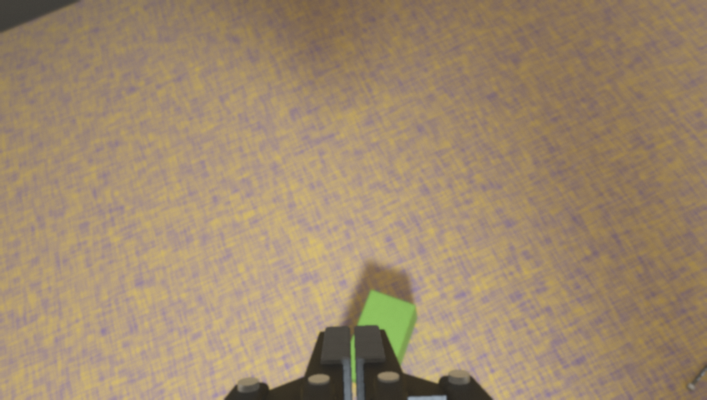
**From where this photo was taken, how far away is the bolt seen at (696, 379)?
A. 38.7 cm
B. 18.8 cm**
A

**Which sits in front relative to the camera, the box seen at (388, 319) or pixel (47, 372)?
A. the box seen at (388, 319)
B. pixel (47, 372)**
A

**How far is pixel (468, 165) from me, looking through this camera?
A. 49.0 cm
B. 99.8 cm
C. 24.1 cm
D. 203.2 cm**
A

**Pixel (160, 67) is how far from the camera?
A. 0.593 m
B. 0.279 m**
A

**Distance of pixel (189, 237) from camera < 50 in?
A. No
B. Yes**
B

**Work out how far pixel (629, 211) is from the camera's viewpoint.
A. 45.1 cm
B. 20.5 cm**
A

